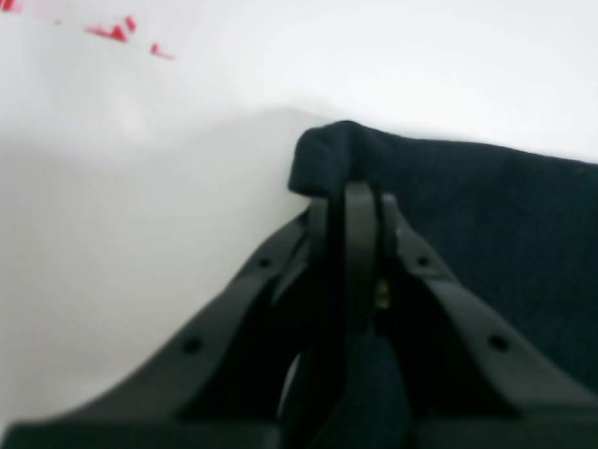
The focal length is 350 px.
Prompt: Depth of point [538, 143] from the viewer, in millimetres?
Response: about 119 mm

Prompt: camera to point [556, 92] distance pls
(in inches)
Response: about 4.7 in

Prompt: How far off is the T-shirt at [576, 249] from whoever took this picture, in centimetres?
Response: about 12.1 cm

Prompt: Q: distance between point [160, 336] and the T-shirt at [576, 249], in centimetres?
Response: about 15.1 cm

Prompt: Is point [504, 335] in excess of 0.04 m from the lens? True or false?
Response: true

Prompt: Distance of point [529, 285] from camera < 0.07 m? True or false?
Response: false

